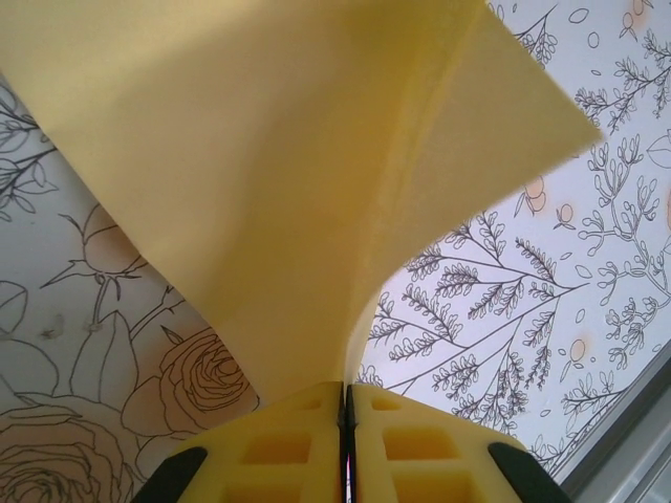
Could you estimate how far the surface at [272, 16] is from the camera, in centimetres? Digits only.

9.6

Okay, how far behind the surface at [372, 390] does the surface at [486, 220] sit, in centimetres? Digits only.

4.9

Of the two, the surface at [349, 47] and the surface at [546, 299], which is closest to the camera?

surface at [349, 47]

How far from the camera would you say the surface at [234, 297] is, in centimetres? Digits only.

9.7

